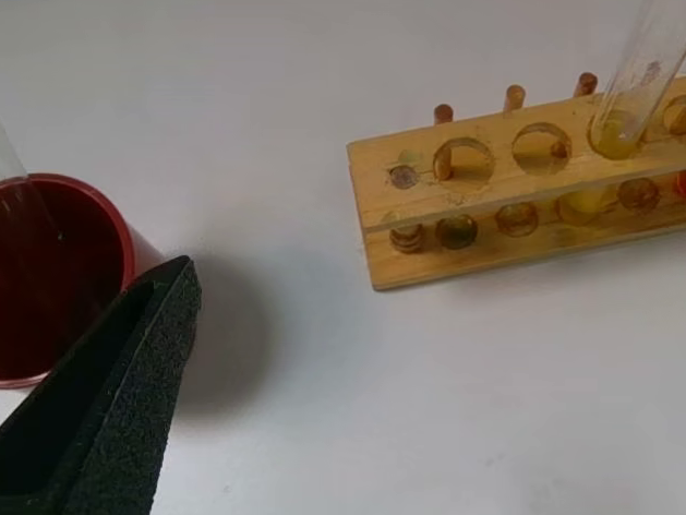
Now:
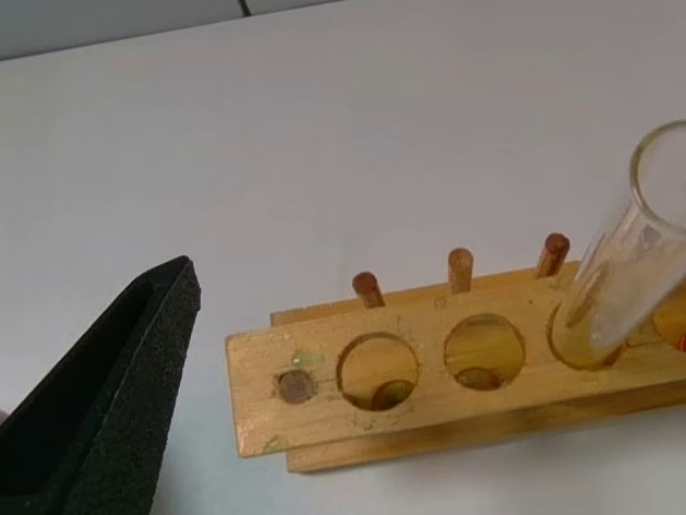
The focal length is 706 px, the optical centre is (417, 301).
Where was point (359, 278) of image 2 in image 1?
[438, 109]
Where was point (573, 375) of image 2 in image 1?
[607, 163]
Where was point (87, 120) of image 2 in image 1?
[176, 22]
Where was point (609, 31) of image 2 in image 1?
out of view
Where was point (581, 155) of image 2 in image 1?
[592, 42]
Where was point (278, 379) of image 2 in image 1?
[389, 172]
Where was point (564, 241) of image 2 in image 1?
[593, 78]
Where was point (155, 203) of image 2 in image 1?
[241, 87]
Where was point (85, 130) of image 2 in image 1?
[175, 30]
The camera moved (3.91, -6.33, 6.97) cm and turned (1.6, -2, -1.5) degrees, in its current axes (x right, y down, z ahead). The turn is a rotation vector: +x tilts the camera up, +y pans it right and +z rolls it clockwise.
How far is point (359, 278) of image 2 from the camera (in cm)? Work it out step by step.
In image 1: (438, 109)
Lens distortion: small
With the camera's turn undone = (438, 109) rotated by (-1.6, 2, 1.5) degrees = (467, 131)
Disparity in y = 131 - 278 = -147 px
Pixels from centre = 131 - 301 = -170 px
Depth = (focal length * move down - pixels from centre * move ahead) / disparity = (706 * (-6.33) - (-170) * 6.97) / (-147) = (-4468.98 - (-1184.9)) / (-147) = -3284.08 / (-147) = 22.3 cm
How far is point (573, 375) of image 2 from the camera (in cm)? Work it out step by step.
In image 1: (607, 163)
Lens distortion: small
With the camera's turn undone = (607, 163) rotated by (-1.6, 2, 1.5) degrees = (636, 187)
Disparity in y = 187 - 375 = -188 px
Pixels from centre = 187 - 301 = -114 px
Depth = (focal length * move down - pixels from centre * move ahead) / disparity = (706 * (-6.33) - (-114) * 6.97) / (-188) = (-4468.98 - (-794.58)) / (-188) = -3674.4 / (-188) = 19.5 cm
